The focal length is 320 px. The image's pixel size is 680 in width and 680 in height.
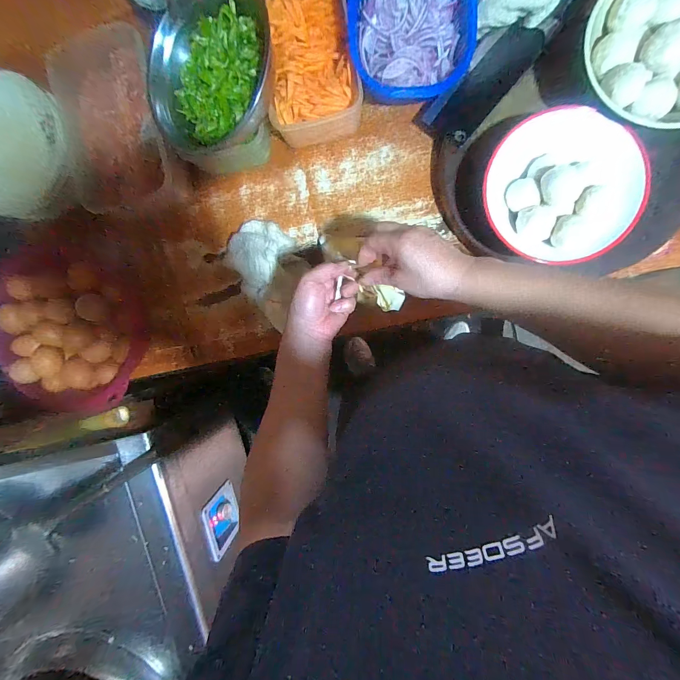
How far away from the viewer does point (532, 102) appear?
1.587 ft

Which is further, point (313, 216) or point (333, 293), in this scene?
point (313, 216)

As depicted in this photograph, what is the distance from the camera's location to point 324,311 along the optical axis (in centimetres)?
41.0

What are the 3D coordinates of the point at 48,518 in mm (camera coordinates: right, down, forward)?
(-630, 386, 695)

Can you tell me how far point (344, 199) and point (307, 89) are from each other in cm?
16.7

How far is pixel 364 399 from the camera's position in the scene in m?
0.400

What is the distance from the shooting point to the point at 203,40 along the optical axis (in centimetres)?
46.6

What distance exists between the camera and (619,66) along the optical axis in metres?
0.407

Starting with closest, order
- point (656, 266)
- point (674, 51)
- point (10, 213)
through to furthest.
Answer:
point (674, 51), point (656, 266), point (10, 213)

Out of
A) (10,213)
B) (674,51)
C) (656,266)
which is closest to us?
(674,51)

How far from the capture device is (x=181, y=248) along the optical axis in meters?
0.597

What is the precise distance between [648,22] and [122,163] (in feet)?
2.530

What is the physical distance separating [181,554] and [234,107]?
2.708 ft

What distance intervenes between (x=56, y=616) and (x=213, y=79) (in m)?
1.187

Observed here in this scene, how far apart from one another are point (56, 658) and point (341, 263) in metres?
1.139

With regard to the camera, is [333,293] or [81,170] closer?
[333,293]

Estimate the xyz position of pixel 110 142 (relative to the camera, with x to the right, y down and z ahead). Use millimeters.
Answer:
(-383, -329, 538)

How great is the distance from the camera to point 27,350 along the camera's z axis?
540 millimetres

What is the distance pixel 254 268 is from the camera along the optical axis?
0.530 metres

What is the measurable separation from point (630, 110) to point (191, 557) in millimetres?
1058

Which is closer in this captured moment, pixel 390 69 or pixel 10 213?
pixel 390 69

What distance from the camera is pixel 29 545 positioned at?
2.274ft

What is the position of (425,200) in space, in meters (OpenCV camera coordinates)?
(0.143, -0.236, 0.542)
